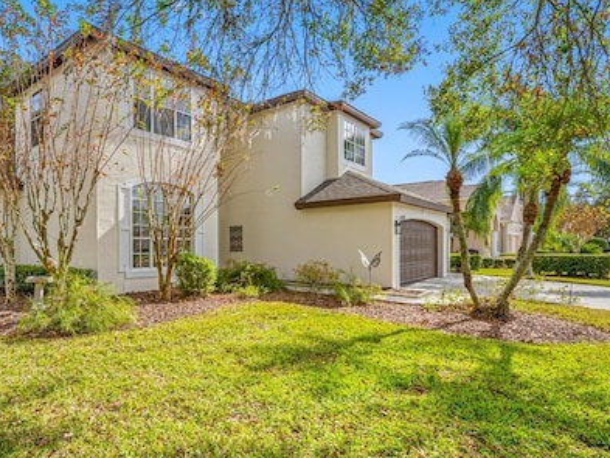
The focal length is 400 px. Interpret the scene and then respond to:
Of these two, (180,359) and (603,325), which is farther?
(603,325)

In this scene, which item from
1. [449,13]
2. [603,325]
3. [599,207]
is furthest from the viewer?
[599,207]

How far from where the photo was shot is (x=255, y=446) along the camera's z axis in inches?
127

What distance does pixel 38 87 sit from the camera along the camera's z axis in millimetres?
7891

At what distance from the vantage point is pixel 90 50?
705cm

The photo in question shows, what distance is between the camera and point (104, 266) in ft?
32.5

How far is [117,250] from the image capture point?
33.4 feet

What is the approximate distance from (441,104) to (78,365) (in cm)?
711

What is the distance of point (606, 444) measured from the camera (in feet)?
12.7

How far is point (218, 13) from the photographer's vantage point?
4.97 meters

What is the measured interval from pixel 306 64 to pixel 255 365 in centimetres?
424

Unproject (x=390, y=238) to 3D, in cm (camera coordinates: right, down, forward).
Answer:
(256, 35, 1365)

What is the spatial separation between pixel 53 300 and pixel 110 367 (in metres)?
2.73

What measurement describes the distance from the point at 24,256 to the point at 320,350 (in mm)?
10161

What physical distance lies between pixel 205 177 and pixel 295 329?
5.95m

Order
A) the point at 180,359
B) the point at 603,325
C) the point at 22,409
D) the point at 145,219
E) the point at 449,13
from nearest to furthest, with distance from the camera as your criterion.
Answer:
the point at 22,409, the point at 180,359, the point at 449,13, the point at 603,325, the point at 145,219

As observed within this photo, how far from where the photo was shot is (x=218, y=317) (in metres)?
8.01

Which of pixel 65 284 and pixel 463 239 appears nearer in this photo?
pixel 65 284

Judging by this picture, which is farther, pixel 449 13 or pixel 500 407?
pixel 449 13

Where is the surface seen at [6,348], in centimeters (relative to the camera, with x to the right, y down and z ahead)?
(-447, 179, 521)

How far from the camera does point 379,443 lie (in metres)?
3.49

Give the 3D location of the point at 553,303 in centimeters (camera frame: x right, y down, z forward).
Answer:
(634, 203, 1191)

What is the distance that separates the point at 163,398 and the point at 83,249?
7747mm
